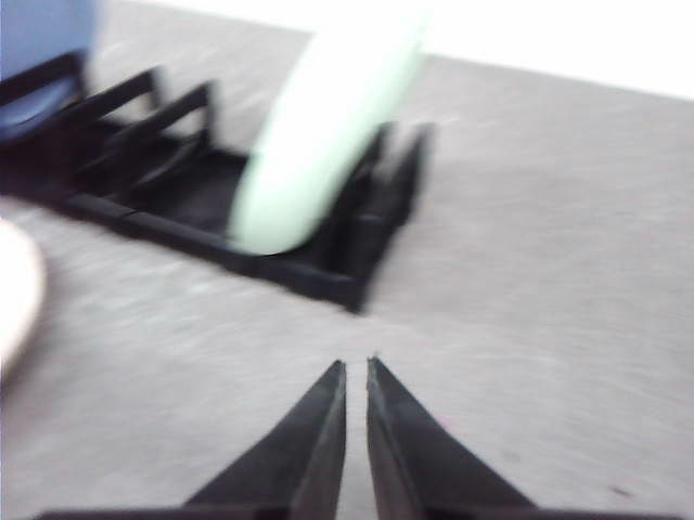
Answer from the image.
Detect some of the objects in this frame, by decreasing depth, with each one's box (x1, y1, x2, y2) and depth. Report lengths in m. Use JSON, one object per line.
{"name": "blue plate", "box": [0, 0, 95, 142], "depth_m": 0.356}
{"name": "black dish rack", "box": [0, 54, 432, 312], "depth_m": 0.318}
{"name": "light green plate", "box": [228, 2, 425, 255], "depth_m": 0.205}

